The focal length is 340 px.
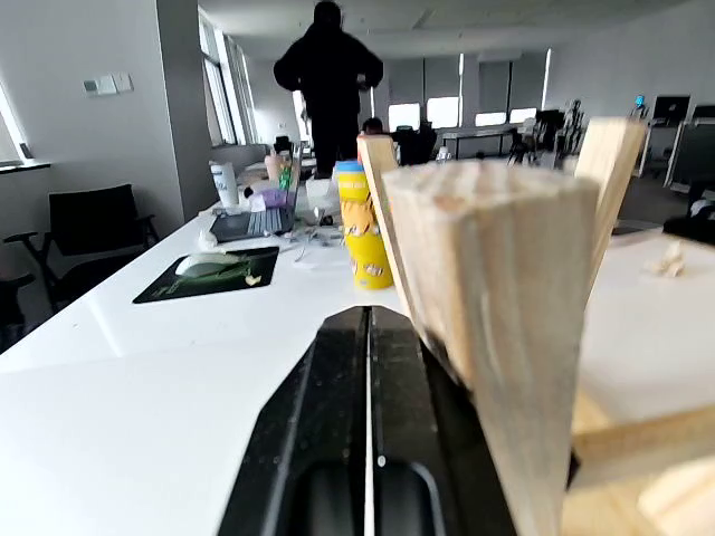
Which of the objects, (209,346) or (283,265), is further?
(283,265)

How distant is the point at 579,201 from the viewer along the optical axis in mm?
65

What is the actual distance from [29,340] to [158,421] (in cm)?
37.1

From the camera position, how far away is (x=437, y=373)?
0.069m

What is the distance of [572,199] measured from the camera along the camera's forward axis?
64 mm

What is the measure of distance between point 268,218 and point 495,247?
1124 millimetres

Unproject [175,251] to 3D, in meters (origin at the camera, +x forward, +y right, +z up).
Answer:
(0.913, -0.509, 0.111)

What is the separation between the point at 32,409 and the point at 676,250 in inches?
38.11

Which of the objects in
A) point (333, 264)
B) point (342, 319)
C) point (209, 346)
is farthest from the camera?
point (333, 264)

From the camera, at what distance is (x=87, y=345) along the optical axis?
493mm

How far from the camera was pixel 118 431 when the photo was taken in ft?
1.084

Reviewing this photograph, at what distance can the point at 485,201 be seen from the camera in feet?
0.214

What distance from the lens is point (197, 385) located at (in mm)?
385

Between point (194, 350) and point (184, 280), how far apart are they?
11.72 inches

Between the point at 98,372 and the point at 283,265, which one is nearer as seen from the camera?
the point at 98,372

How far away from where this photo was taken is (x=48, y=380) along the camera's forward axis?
0.420 m

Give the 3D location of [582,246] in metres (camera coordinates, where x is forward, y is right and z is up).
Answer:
(0.068, 0.044, 0.009)

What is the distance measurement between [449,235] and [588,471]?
8.2 centimetres

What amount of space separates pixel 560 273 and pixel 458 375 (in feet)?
0.097

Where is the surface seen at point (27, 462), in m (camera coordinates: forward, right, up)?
(0.302, -0.308, -0.155)

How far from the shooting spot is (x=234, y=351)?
444 mm

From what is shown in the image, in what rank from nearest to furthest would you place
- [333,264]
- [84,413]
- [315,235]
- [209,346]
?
[84,413] < [209,346] < [333,264] < [315,235]

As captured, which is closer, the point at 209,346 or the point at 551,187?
the point at 551,187
